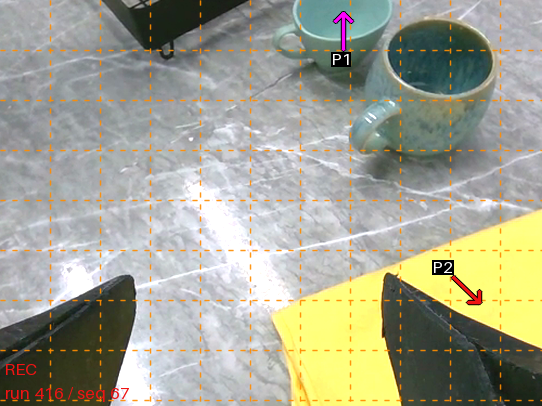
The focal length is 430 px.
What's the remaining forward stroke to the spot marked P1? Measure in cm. 37.6
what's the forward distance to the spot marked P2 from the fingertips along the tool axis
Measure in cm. 8.2
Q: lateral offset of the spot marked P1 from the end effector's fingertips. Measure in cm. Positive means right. 7.9
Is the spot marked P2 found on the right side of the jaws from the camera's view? Yes
